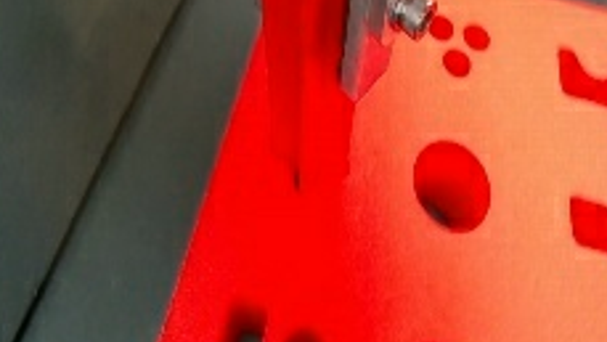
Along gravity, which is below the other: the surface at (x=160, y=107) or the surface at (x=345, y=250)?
The surface at (x=160, y=107)
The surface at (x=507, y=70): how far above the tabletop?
2.1 inches
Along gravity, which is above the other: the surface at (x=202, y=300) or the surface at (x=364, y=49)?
The surface at (x=364, y=49)
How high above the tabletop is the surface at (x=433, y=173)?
1.6 inches
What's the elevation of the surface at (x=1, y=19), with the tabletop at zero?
2.4 inches
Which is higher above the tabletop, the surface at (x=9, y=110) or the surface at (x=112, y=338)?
The surface at (x=9, y=110)
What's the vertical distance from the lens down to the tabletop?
8.7 inches
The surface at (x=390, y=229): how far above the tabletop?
2.2 inches
